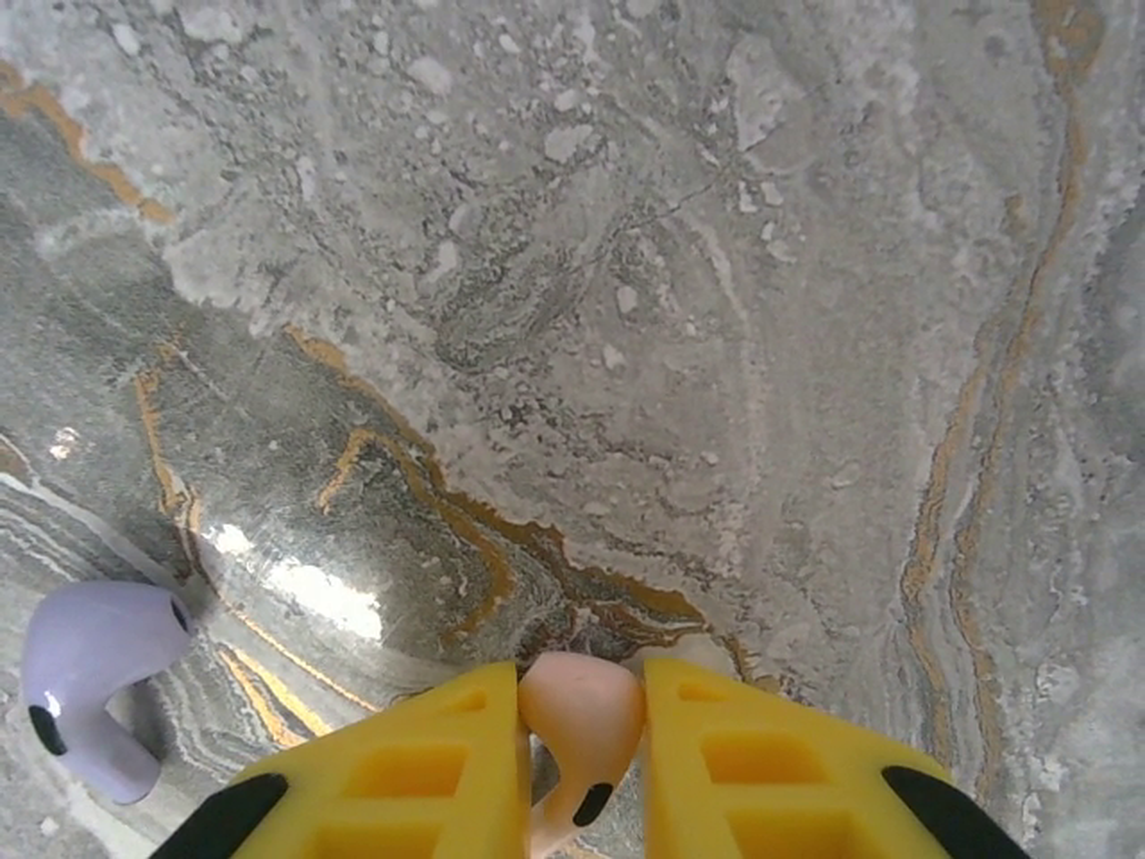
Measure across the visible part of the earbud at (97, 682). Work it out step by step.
Physical span ~ 2.4 cm
Opposite edges: (76, 774), (121, 582)
Apparent span = sqrt((121 - 76)**2 + (774 - 582)**2) = 197 px
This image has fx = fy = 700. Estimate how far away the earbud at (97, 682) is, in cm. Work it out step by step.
Distance = focal length * physical span / apparent span = 700 * 2.4 / 197 = 8.5 cm
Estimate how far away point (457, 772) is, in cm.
7.0
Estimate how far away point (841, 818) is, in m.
0.058
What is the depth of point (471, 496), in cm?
8.6
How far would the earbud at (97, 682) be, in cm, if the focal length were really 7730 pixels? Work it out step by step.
Distance = focal length * physical span / apparent span = 7730 * 2.4 / 197 = 94.2 cm
